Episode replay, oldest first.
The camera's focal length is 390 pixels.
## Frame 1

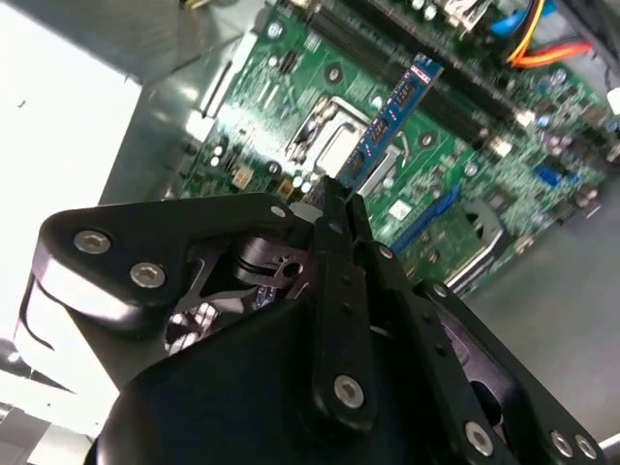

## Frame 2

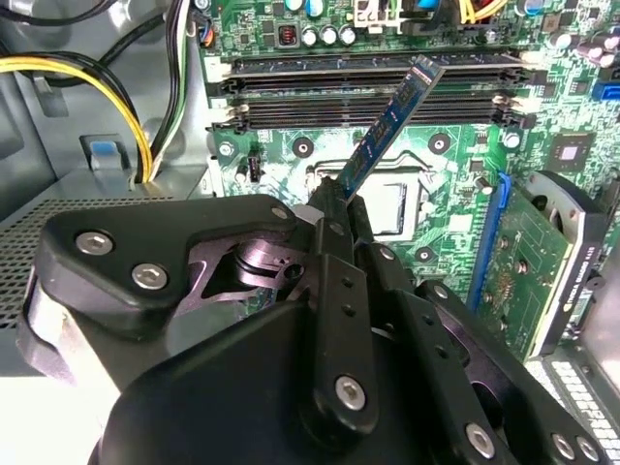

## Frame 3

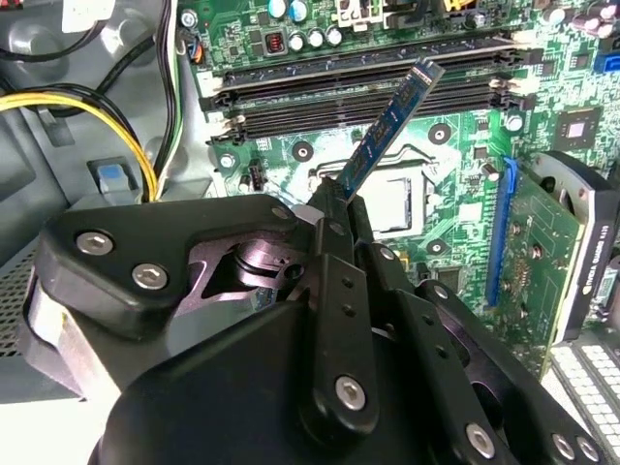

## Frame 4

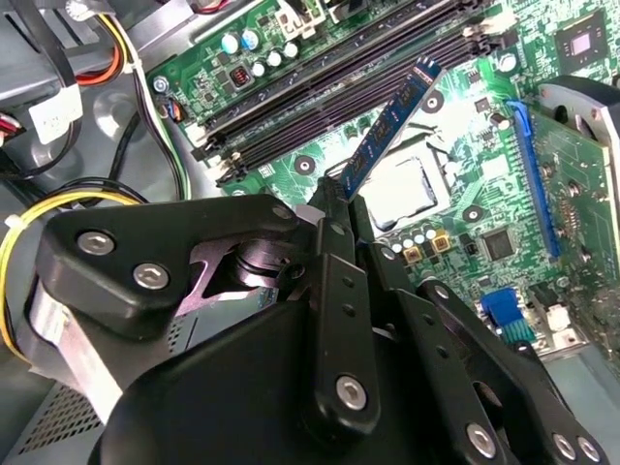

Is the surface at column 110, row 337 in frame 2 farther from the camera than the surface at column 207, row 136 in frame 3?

no

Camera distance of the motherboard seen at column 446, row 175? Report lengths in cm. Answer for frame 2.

22.2 centimeters

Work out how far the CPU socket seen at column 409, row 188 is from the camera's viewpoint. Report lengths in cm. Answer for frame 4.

22.0 centimeters

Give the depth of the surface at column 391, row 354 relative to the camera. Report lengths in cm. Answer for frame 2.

9.0 centimeters

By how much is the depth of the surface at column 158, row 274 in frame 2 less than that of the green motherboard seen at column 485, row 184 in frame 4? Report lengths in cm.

15.0 centimeters

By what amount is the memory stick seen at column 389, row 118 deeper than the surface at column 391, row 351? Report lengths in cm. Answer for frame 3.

5.5 centimeters

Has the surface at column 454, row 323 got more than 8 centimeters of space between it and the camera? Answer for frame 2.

yes

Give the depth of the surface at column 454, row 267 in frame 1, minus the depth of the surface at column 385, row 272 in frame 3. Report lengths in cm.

10.8 centimeters

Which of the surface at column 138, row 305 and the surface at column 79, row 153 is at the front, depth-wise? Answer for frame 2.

the surface at column 138, row 305

